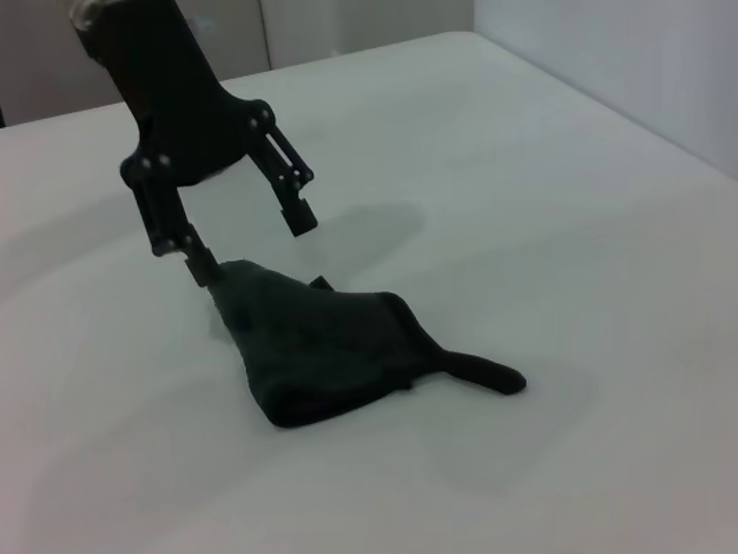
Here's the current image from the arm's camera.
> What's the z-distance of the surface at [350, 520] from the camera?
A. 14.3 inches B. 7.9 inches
A
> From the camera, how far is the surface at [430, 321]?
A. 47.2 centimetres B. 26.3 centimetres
A
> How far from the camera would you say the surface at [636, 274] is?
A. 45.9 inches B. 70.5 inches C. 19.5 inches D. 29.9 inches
C
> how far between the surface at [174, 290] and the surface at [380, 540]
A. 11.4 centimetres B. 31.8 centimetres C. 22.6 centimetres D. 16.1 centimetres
C
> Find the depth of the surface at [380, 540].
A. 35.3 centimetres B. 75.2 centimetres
A
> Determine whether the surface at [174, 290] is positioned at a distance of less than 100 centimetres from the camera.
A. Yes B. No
A
